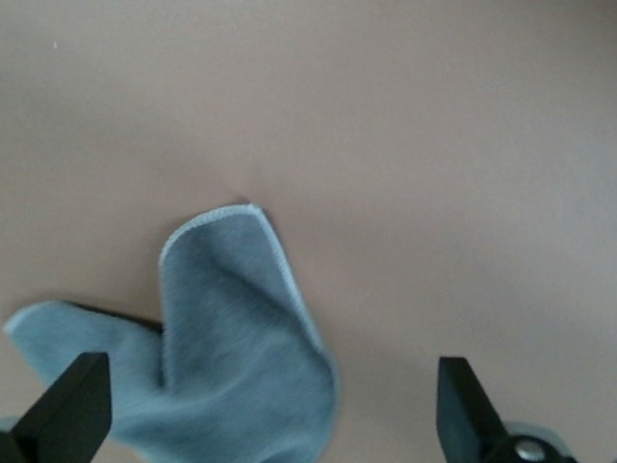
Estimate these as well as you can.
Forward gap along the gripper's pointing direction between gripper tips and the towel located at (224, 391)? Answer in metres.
0.177 metres
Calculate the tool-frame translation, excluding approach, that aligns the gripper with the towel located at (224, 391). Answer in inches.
left 1.8 inches and down 4.1 inches
